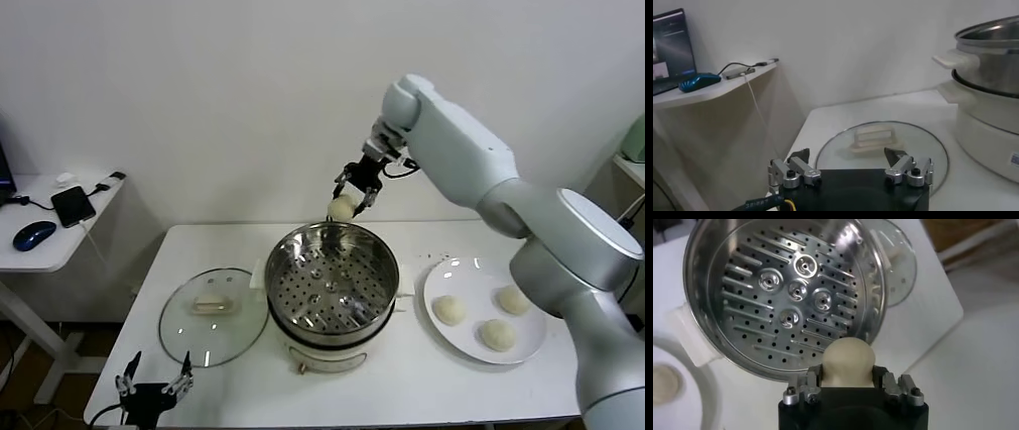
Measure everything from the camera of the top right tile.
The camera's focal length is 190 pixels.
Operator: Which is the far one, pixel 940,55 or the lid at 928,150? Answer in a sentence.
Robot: Comparing pixel 940,55 with the lid at 928,150, the object at greater depth is the lid at 928,150.
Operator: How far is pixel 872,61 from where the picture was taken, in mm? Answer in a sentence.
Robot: Measured from the camera, pixel 872,61 is 682 millimetres away.
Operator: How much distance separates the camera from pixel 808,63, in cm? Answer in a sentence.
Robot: Pixel 808,63 is at a depth of 71.8 centimetres.
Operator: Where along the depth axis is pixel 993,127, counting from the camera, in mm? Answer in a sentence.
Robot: From where the picture was taken, pixel 993,127 is about 288 millimetres away.
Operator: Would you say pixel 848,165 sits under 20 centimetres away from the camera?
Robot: Nope
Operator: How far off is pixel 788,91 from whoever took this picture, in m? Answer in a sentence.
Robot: Looking through the camera, pixel 788,91 is about 0.773 metres away.
